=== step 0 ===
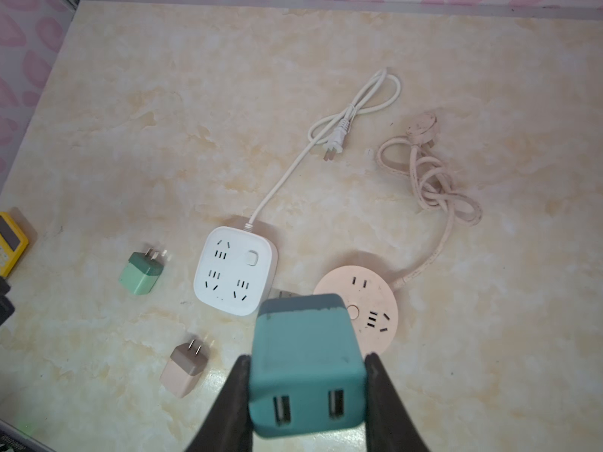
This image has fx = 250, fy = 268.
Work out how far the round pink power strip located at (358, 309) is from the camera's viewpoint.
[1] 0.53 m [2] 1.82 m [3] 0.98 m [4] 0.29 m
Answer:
4
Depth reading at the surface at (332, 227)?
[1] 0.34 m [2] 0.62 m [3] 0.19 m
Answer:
1
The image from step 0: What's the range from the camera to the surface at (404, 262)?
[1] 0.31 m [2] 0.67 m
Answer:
1
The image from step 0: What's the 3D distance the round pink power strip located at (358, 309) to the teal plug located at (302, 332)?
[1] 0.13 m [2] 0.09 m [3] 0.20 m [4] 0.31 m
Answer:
3
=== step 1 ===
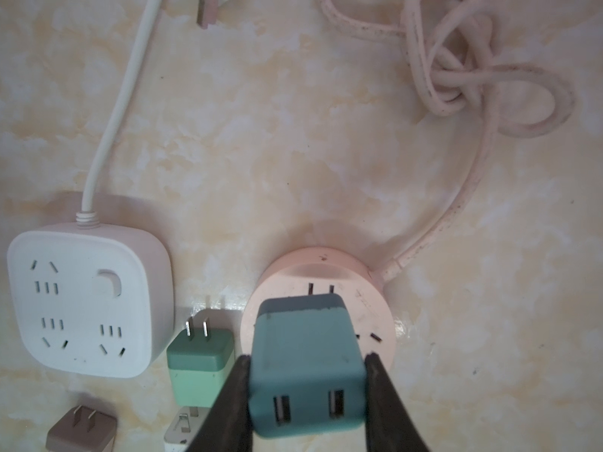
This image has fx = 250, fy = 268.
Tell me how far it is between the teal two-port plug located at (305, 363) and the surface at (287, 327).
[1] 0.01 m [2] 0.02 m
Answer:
2
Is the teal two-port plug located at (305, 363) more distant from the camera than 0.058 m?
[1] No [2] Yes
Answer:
2
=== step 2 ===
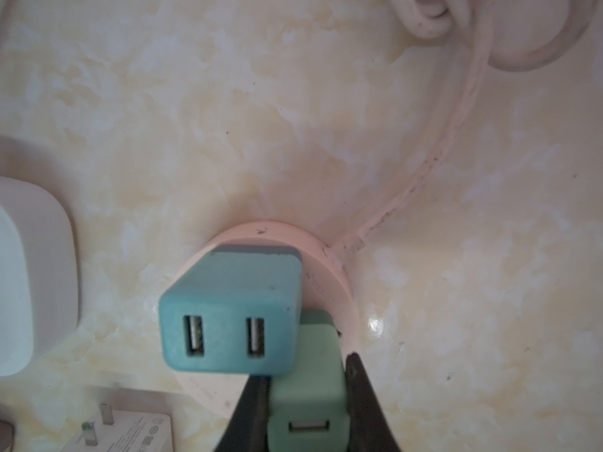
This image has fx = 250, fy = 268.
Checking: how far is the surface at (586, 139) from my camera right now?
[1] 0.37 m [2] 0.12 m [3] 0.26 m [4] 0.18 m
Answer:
2
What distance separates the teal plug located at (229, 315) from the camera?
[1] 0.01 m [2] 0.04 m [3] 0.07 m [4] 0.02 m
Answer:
3
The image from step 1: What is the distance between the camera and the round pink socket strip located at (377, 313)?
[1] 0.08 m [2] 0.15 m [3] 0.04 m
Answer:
2
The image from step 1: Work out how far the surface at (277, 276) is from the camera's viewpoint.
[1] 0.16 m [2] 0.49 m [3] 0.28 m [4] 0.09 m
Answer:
1
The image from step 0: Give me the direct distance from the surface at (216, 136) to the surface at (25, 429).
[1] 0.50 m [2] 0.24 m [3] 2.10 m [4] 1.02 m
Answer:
1
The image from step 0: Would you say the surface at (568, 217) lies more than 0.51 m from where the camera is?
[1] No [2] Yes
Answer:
1
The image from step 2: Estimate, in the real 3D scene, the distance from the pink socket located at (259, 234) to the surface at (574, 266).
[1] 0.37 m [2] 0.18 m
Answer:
2
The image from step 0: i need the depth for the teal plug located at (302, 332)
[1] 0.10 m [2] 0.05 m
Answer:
1
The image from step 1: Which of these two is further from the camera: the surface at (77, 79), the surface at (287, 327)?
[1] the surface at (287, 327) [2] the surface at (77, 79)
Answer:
2
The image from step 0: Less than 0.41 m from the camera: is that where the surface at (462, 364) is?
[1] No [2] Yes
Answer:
2
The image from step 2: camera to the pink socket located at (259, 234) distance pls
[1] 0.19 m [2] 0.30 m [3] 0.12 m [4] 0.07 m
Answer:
3
